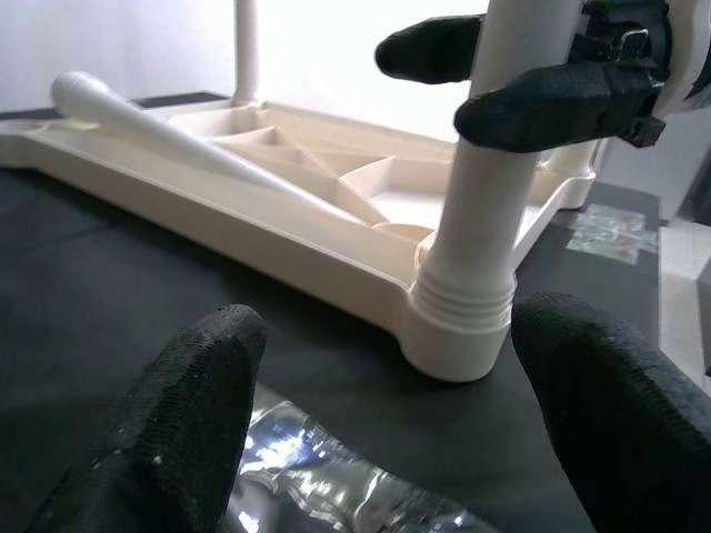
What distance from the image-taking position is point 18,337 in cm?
23.4

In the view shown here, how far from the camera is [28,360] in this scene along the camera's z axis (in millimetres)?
221

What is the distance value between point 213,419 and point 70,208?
374 millimetres

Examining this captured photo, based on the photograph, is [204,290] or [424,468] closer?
[424,468]

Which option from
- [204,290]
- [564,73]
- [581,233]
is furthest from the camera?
[581,233]

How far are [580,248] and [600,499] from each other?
39.3cm

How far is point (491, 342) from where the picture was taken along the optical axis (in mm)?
231

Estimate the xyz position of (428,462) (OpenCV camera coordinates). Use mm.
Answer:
(29, 83, 195)

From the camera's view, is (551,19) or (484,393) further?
(484,393)

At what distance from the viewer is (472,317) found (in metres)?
0.224

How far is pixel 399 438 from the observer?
20.4 centimetres

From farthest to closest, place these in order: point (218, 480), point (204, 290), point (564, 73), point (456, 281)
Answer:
point (204, 290)
point (456, 281)
point (564, 73)
point (218, 480)

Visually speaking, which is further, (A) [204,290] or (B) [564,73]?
(A) [204,290]

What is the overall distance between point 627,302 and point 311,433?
0.270m

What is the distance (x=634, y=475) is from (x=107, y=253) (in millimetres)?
332

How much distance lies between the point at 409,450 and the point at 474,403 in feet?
0.157

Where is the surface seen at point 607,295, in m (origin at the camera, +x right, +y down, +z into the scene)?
(0.190, 0.022, 0.350)

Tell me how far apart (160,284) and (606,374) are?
0.897 ft

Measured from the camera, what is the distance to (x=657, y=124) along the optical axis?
18.4 cm

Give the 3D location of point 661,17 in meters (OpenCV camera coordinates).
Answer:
(0.123, -0.103, 0.186)

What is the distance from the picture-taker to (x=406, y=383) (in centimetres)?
23.5

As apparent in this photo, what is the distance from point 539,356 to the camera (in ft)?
0.287

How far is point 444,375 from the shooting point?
0.238 metres
